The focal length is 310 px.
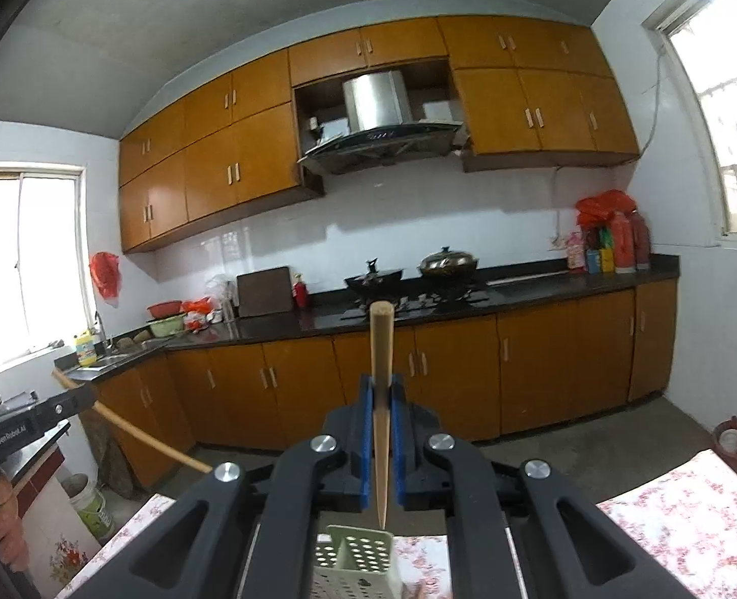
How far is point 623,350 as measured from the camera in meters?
1.186

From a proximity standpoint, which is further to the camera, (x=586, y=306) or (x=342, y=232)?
(x=342, y=232)

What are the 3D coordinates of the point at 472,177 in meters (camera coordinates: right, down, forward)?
(0.632, -0.751, 1.731)

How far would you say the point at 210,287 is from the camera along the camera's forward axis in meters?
2.047

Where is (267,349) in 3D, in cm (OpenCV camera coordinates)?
(-51.0, 25.0, 149.5)

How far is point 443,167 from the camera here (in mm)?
1753

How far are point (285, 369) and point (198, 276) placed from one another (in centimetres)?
124.2

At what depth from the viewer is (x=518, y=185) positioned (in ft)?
5.526

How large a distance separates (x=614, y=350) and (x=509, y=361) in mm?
611

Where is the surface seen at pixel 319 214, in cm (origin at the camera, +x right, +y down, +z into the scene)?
(-31.6, -54.5, 192.6)

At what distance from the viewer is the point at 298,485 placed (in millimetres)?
62

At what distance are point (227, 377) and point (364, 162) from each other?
144.5cm

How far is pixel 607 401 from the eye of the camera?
1.249 meters

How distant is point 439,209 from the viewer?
5.895 feet

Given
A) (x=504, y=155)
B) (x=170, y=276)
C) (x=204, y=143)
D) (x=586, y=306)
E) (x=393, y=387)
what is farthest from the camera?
(x=170, y=276)

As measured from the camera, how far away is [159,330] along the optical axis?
6.294ft

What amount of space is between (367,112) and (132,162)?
184.0 cm

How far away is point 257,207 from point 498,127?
146.7cm

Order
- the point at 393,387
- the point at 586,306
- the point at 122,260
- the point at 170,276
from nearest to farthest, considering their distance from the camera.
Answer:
the point at 393,387 → the point at 586,306 → the point at 122,260 → the point at 170,276

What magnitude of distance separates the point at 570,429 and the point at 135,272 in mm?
3191

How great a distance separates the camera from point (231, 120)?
153.4 cm

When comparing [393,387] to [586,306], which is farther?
[586,306]

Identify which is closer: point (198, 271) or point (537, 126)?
point (537, 126)
